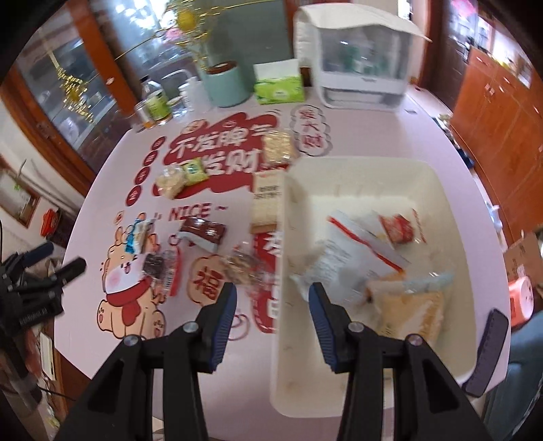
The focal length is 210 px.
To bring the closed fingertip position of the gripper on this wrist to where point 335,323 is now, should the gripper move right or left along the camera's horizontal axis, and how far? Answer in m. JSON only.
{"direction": "right", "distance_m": 0.027}

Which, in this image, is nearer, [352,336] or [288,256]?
[352,336]

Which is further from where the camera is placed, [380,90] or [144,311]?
[380,90]

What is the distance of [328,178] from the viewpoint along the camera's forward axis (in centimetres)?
30.2

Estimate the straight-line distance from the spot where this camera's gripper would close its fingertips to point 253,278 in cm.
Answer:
15.9

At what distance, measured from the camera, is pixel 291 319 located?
10.24 inches

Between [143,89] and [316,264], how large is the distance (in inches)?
29.02

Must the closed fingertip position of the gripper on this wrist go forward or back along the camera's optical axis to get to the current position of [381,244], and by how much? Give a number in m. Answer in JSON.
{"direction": "forward", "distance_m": 0.054}

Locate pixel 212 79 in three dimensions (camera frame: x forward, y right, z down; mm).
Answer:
(456, -171, -441)

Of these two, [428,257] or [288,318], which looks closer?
[288,318]

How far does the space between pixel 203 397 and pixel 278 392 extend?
15.0 centimetres

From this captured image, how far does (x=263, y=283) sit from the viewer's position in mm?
294

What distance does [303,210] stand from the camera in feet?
1.097

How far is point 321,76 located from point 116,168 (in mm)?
675

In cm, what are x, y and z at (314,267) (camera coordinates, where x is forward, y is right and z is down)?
(20.1, 4.1, 3.4)

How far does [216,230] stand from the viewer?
340 mm

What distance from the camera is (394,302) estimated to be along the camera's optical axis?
0.661 feet

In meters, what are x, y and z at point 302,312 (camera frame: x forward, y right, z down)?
(0.266, 0.042, 0.108)

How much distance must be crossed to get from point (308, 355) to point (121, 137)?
6.492ft

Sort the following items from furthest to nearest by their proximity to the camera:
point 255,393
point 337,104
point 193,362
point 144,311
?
1. point 337,104
2. point 144,311
3. point 255,393
4. point 193,362

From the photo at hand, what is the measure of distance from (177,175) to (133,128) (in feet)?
1.594

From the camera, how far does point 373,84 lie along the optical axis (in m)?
0.361

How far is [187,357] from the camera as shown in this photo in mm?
61

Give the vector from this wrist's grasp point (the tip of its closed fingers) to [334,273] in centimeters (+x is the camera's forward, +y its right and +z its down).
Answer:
(5.4, 5.6, 0.0)

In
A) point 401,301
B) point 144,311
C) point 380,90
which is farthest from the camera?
point 380,90

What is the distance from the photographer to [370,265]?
17.3 centimetres

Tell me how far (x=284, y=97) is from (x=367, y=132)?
24.8 centimetres
